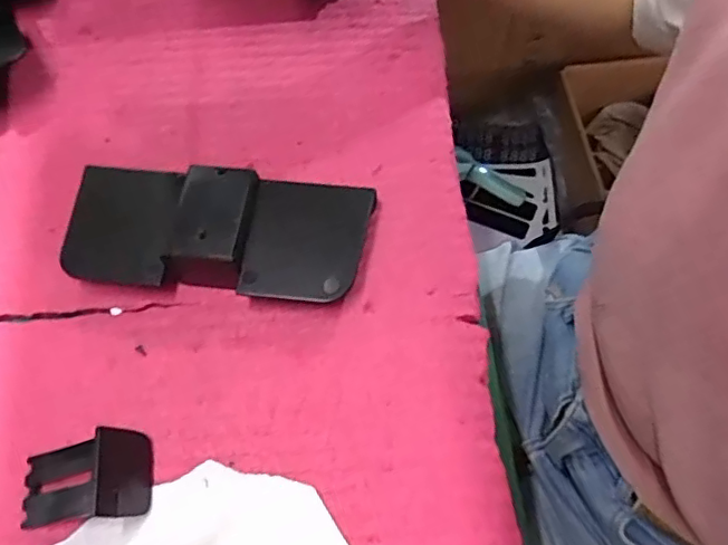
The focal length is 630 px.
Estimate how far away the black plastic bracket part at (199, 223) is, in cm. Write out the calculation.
Opposite edges: (71, 217), (366, 243)
Real span: about 16.1 cm
Apparent span = sqrt((366 - 71)^2 + (243 - 217)^2) = 296 px
Depth = focal length * real span / apparent span = 630 * 16.1 / 296 = 34.3 cm
